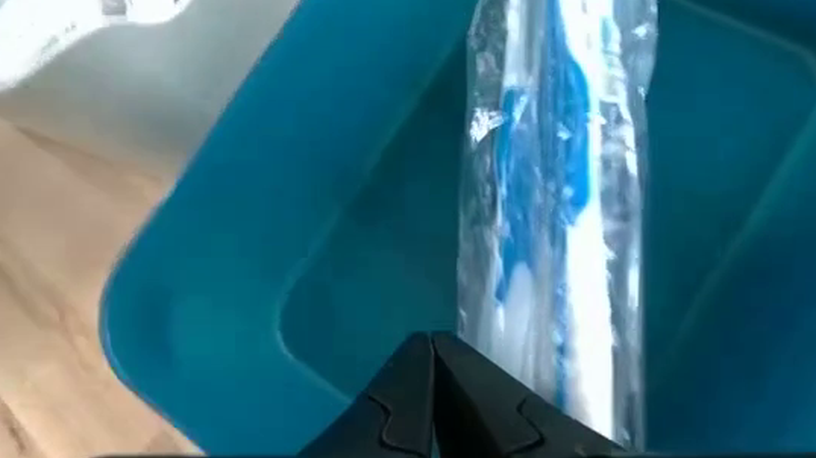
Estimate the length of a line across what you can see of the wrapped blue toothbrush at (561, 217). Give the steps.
True size ≈ 4.4 cm
Edges: (460, 215), (642, 220)
Size in pixels = √((642 - 460)² + (220 - 215)²) = 182 px
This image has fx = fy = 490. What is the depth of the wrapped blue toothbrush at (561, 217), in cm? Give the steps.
Distance from the camera = focal length × true size / size in pixels = 490 × 4.4 / 182 = 11.8 cm
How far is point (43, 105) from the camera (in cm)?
11.0
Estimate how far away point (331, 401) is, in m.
0.155
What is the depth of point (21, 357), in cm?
18.0
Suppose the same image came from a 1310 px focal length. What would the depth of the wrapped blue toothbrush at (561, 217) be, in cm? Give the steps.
Distance from the camera = focal length × true size / size in pixels = 1310 × 4.4 / 182 = 31.7 cm
